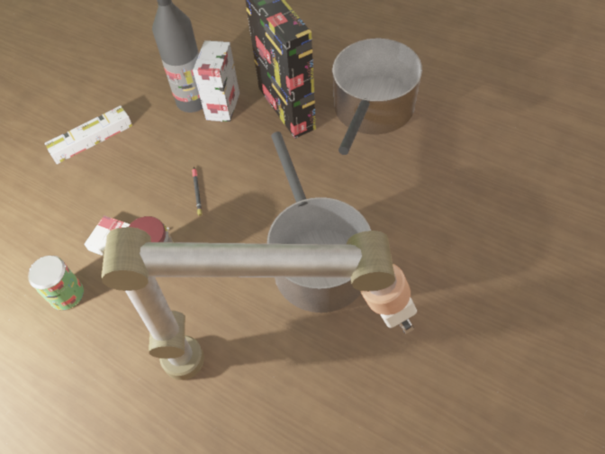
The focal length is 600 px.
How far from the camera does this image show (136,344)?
1.17 m

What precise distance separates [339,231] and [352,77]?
1.473ft

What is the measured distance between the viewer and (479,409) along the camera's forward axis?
107.4 cm

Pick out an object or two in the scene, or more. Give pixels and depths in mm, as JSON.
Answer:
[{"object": "bottle", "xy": [177, 54], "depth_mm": 1327}, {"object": "box", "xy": [88, 134], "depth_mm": 1417}, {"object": "pot", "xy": [374, 81], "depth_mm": 1502}]

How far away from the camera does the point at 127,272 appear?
2.507ft

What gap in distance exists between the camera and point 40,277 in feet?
3.71

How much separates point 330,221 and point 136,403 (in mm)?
525

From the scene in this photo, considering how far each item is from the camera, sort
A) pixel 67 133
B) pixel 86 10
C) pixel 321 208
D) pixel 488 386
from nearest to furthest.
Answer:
1. pixel 488 386
2. pixel 321 208
3. pixel 67 133
4. pixel 86 10

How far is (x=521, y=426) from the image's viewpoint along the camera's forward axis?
1056mm

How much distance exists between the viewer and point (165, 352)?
101.3 centimetres

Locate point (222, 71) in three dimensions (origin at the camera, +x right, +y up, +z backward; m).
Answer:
(-0.181, 0.353, -1.348)

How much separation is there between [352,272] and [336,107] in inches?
27.10

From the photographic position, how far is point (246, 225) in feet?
4.27

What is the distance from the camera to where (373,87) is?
1.49m

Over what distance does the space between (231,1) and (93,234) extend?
2.726 ft

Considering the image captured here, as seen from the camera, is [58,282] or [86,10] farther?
[86,10]

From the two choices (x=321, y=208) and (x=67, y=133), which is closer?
(x=321, y=208)

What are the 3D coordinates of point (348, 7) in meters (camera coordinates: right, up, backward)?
(0.127, 0.606, -1.661)
